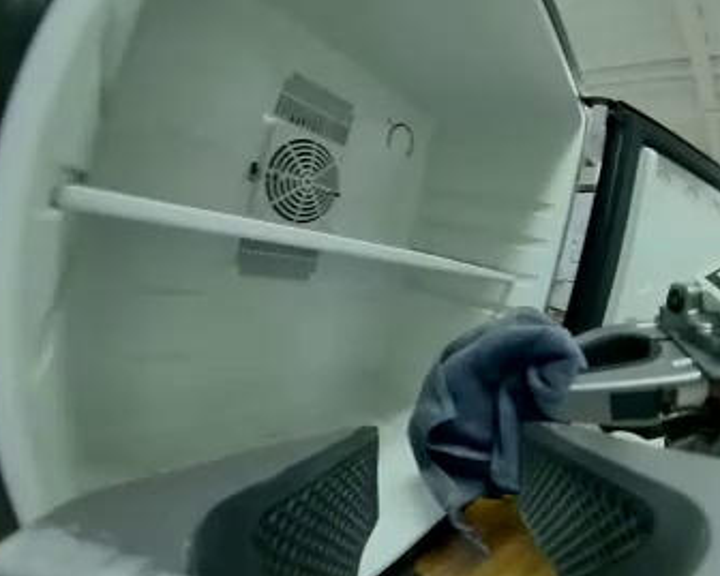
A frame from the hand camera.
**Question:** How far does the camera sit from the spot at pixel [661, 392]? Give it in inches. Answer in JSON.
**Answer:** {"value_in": 4.7}

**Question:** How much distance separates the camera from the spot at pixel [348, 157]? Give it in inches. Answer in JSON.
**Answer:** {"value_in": 13.6}

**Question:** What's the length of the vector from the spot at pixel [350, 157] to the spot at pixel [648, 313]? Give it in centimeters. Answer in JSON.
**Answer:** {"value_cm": 39.7}

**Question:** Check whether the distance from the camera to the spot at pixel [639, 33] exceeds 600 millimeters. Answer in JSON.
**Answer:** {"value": true}

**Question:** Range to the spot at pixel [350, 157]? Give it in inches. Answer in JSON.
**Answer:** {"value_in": 13.7}

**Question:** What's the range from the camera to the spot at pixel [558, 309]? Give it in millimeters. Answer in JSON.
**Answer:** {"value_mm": 309}

